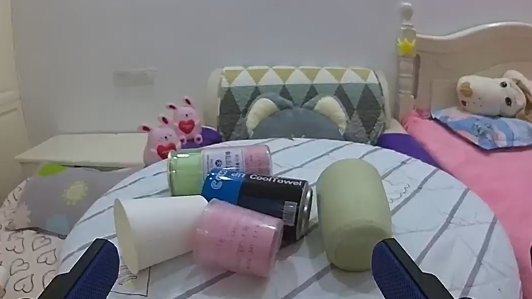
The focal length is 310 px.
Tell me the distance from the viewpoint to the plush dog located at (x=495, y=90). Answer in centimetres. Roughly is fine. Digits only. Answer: 94
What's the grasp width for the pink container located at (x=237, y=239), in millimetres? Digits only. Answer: 70
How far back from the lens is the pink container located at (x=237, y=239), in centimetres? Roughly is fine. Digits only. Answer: 25
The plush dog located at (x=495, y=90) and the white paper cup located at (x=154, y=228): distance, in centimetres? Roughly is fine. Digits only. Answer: 135
